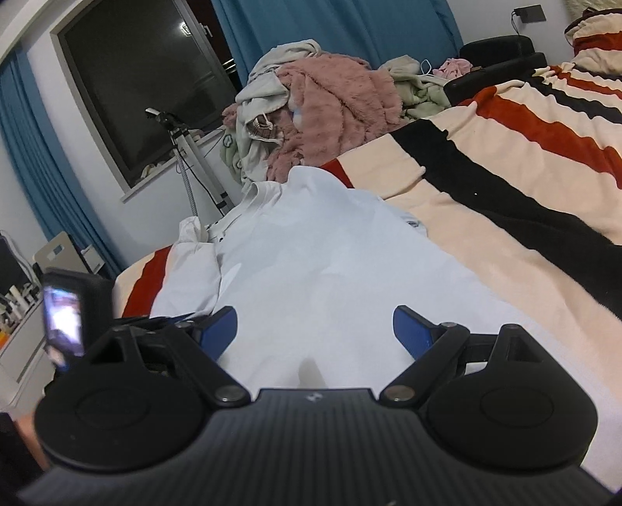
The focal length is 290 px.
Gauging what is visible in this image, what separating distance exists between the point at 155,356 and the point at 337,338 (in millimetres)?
172

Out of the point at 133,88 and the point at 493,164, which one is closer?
the point at 493,164

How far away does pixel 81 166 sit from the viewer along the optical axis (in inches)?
53.98

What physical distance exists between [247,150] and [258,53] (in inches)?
25.03

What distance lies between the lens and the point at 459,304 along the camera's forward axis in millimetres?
205

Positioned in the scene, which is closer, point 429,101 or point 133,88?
point 429,101

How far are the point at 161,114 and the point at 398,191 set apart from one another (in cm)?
122.7

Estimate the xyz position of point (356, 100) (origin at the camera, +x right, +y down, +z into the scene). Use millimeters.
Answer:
(147, -521, 980)

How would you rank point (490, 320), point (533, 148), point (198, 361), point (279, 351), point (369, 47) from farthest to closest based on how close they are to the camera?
point (369, 47) > point (533, 148) > point (279, 351) > point (490, 320) > point (198, 361)

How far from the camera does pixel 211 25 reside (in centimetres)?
130.0

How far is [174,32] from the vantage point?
4.142 feet

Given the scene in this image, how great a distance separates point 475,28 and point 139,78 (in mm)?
2086

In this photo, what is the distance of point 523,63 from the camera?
0.84 meters

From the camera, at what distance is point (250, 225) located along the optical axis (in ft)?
1.62

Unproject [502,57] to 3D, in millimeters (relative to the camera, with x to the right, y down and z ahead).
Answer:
(969, -961, 1046)

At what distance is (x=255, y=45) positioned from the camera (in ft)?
4.16

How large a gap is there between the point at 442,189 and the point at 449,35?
1747mm

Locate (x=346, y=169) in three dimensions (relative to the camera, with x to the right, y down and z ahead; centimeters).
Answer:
(5.6, -13.1, 52.0)

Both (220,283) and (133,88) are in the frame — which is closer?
(220,283)

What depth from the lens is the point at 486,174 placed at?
0.34 meters

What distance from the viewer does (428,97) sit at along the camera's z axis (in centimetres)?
105.5

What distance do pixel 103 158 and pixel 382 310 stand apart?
1.91 meters

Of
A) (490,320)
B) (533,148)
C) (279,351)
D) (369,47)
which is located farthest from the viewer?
(369,47)
